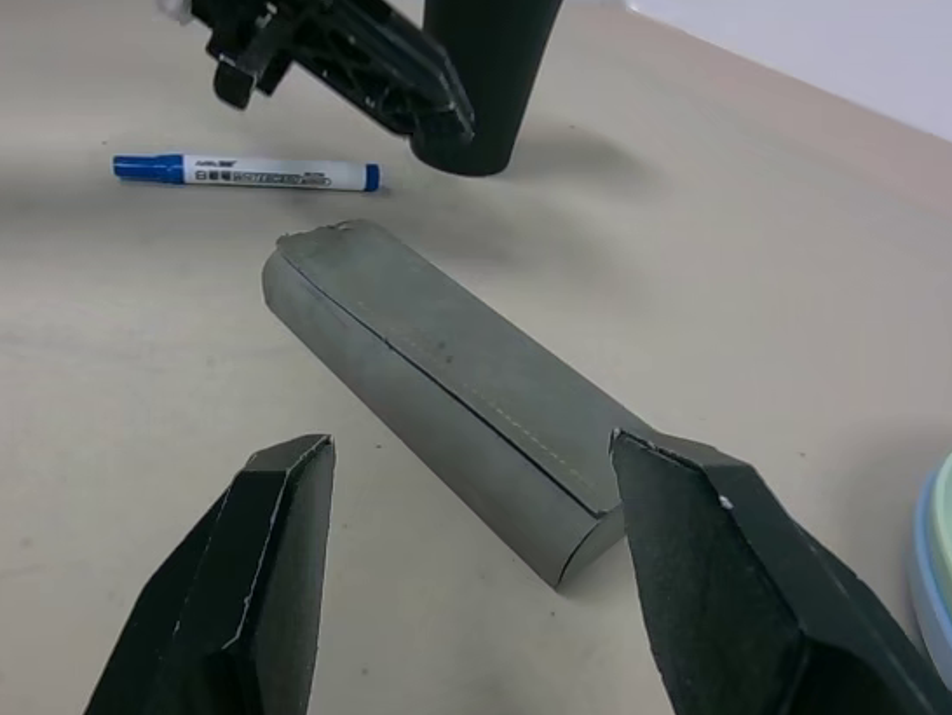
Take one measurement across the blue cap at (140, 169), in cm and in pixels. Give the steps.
Actual span ≈ 3.2 cm
Endpoints: (114, 169), (182, 169)
Apparent span = 182 - 114 = 68 px
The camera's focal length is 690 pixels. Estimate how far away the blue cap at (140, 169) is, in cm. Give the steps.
Depth = focal length · actual span / apparent span = 690 · 3.2 / 68 = 32.5 cm
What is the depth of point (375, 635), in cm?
16.9
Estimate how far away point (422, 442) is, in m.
0.213
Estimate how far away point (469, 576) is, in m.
0.186
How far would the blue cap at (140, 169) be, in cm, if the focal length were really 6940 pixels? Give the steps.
Depth = focal length · actual span / apparent span = 6940 · 3.2 / 68 = 326.6 cm
